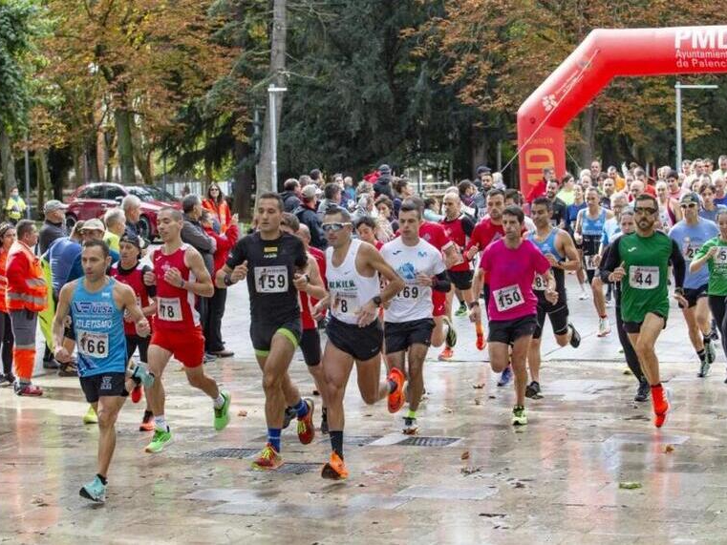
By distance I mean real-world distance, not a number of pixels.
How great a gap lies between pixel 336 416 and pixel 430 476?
73cm

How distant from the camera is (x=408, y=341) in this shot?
1103 cm

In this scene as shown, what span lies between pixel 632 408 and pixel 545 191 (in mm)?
12833

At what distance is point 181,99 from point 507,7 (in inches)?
500

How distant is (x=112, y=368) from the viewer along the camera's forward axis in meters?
9.40

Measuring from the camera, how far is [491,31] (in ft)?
138

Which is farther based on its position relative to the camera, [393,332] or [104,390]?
[393,332]

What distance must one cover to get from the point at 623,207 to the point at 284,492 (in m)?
8.10

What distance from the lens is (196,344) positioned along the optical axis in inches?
427

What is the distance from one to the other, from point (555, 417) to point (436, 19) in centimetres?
3203

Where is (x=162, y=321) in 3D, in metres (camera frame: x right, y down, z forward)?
(-1.48, 0.36, 10.83)

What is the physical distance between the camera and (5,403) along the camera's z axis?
45.1 ft

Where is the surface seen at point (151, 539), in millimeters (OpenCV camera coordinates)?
(-1163, 1467, 8023)

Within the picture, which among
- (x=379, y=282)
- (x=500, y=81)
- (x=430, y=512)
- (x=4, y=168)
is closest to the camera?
(x=430, y=512)

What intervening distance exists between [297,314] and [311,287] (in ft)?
1.19

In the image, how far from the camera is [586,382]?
14.0 metres

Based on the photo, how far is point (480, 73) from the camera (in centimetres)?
4245

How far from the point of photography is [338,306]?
10110 mm

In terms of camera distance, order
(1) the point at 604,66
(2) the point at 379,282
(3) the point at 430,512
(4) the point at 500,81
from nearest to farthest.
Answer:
(3) the point at 430,512 → (2) the point at 379,282 → (1) the point at 604,66 → (4) the point at 500,81

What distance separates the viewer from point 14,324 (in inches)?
556

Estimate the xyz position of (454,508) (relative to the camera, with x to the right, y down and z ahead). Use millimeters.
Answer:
(535, 1392, 8582)

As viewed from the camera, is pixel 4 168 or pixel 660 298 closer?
pixel 660 298

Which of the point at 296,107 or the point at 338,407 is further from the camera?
the point at 296,107
